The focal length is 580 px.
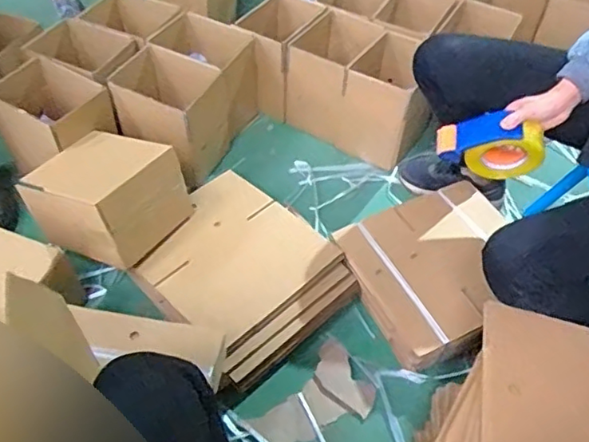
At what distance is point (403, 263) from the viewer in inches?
44.09

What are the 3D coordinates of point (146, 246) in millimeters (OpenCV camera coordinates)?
(-278, 49, 1085)

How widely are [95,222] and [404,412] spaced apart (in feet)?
2.087

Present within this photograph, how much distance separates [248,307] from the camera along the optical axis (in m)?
1.053

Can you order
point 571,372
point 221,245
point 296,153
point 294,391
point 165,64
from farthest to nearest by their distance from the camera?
point 296,153 > point 165,64 > point 221,245 > point 294,391 > point 571,372

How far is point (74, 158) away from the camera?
115.7cm

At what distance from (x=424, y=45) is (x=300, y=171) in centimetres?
46.1

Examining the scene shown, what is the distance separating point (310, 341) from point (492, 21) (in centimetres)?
93.8

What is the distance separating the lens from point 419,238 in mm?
1153

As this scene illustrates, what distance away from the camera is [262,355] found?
3.401ft

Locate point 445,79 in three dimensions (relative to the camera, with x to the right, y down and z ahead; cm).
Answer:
(27.9, -26.1, 106.3)

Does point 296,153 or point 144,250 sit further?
point 296,153

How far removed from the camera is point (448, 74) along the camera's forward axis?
1.058 meters

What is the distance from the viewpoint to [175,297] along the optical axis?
107.1cm

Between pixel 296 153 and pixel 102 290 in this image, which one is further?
pixel 296 153

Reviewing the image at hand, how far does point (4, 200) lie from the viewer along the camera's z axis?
1278 mm

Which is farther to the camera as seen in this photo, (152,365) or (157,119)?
(157,119)

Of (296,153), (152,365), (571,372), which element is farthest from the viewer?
(296,153)

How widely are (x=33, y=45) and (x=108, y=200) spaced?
56.9 centimetres

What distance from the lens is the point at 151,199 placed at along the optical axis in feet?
3.489

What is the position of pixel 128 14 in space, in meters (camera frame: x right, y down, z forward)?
(-0.426, -0.529, 1.479)

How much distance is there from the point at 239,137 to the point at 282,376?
25.43 inches

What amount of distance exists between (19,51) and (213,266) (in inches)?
26.55
